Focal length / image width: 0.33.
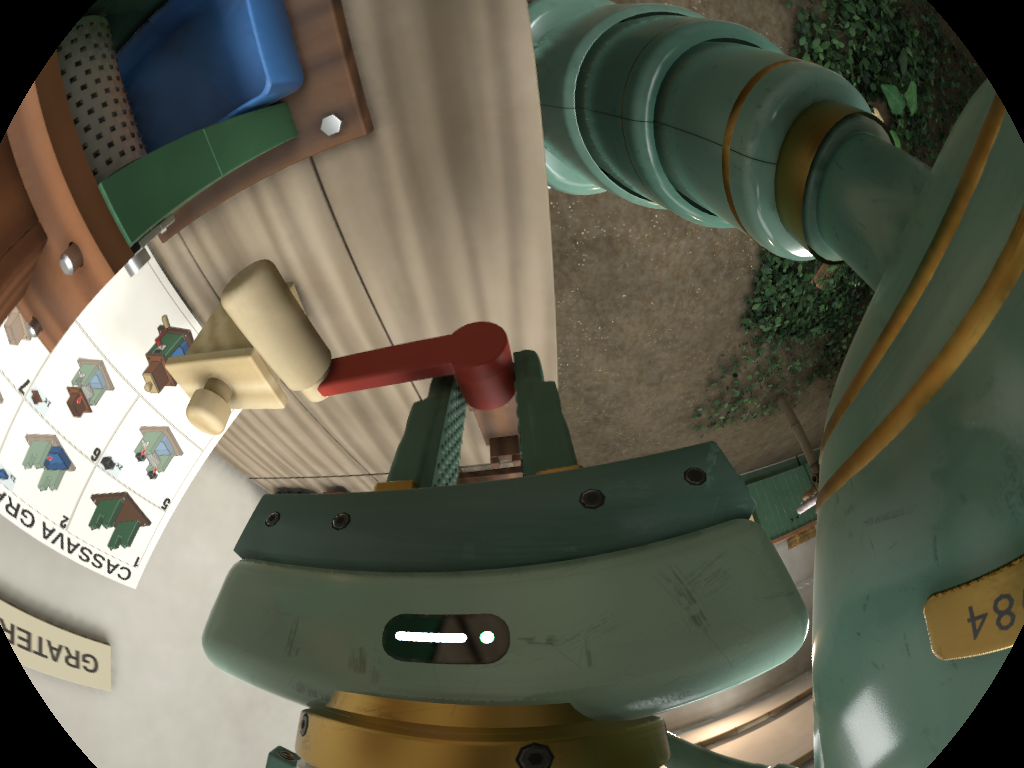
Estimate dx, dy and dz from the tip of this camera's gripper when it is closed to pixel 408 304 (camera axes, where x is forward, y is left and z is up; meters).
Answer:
(0.108, 0.073, 0.060)

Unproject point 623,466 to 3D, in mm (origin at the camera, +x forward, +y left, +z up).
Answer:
(63, -22, -16)

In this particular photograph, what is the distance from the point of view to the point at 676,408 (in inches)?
72.41

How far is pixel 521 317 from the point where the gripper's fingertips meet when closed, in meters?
0.140

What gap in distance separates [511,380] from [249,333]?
0.329 ft

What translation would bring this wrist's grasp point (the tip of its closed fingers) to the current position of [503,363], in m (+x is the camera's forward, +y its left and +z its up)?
(-0.030, -0.007, 0.004)

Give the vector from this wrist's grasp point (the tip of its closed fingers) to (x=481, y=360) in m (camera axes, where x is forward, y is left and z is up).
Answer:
(-0.035, 0.000, 0.004)

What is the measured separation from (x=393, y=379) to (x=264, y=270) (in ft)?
0.206

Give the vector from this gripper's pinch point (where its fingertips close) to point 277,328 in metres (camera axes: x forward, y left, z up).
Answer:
(-0.056, 0.070, 0.015)

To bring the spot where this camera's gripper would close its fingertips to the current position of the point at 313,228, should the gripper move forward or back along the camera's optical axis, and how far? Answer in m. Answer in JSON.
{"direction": "forward", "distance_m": 0.044}

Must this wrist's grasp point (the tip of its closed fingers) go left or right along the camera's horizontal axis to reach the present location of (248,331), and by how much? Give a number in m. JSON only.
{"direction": "left", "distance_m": 0.080}

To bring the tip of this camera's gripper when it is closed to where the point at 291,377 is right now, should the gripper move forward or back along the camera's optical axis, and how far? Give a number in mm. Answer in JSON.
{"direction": "back", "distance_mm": 41}

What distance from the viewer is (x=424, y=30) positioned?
10.9 centimetres

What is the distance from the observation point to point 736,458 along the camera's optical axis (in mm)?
2643

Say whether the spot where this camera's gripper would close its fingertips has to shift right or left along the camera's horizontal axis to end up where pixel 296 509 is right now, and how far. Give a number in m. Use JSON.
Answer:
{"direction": "left", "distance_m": 0.040}

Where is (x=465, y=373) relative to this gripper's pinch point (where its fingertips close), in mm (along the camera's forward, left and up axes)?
(-32, 6, 0)

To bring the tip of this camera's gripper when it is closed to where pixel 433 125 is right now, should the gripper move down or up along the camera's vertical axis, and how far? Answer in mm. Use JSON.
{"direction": "up", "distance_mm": 149}

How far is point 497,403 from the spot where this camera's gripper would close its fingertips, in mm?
21

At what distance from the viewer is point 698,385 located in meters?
1.682
